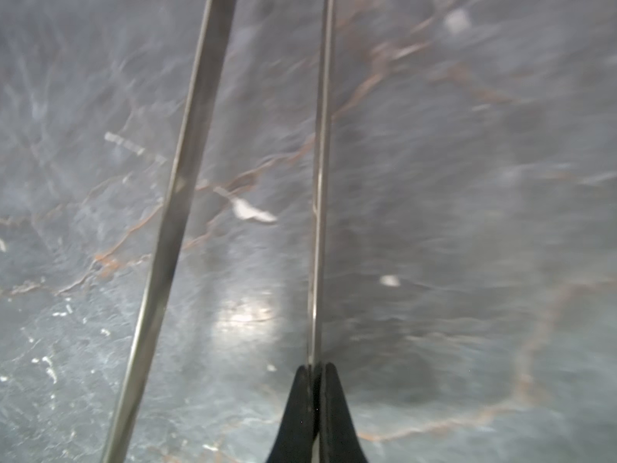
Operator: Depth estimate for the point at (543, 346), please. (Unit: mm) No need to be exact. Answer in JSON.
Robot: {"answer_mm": 89}
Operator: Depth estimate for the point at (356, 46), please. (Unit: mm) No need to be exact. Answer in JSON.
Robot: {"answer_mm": 81}
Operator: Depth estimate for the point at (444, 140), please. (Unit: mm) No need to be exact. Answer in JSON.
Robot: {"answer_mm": 82}
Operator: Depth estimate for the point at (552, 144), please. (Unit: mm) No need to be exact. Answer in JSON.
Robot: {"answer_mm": 78}
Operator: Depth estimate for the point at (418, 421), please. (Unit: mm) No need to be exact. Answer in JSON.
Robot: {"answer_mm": 101}
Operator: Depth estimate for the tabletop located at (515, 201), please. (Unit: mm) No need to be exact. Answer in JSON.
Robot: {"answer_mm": 83}
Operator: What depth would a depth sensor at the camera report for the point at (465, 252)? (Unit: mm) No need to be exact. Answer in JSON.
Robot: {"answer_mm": 88}
